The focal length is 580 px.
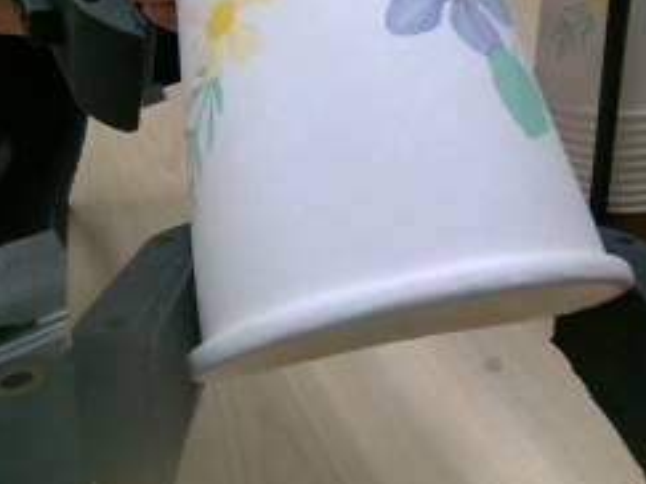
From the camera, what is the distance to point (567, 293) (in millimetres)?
66

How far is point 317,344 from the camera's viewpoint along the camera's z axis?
0.06 meters

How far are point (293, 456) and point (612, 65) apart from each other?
0.16m

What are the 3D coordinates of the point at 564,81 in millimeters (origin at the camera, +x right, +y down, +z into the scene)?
(92, -61, 215)

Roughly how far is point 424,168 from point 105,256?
0.922ft

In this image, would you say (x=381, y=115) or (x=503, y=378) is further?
(x=503, y=378)

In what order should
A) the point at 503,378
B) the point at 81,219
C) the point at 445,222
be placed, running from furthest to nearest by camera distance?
the point at 81,219 > the point at 503,378 > the point at 445,222

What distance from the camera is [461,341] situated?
21.2 cm

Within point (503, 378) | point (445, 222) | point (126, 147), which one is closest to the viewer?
point (445, 222)

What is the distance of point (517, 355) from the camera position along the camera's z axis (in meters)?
0.20

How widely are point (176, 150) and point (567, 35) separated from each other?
267 mm

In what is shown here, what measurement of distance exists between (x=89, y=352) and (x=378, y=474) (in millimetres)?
135

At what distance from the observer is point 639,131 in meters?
0.21

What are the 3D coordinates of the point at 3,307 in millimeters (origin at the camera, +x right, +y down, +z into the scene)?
(-685, 139, 1259)

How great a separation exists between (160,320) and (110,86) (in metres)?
0.05

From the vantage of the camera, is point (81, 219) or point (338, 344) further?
point (81, 219)

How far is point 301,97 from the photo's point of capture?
6.5cm

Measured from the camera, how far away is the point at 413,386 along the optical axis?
0.20 meters

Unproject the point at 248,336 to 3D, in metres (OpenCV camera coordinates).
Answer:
(-0.008, 0.010, 0.062)

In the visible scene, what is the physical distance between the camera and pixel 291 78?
0.07 m

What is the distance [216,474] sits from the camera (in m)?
0.19

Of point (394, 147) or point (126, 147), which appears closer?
point (394, 147)

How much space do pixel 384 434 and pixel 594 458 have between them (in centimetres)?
6.3
